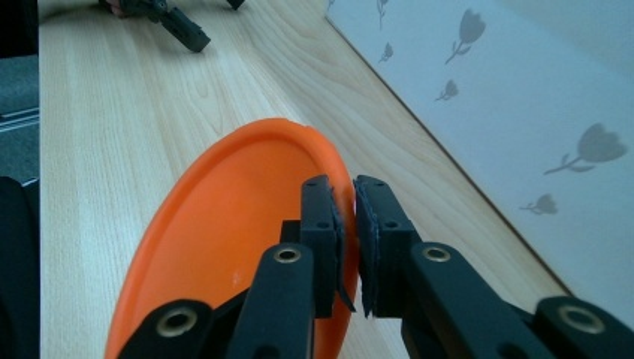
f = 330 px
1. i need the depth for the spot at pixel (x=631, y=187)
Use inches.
5.6
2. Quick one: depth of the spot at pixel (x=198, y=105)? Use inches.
10.7
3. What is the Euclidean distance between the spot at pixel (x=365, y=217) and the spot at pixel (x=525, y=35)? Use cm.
14.7
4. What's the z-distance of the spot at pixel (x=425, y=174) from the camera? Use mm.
239
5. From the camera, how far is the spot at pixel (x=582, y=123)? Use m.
0.153
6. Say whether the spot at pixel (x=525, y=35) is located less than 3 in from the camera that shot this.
No.
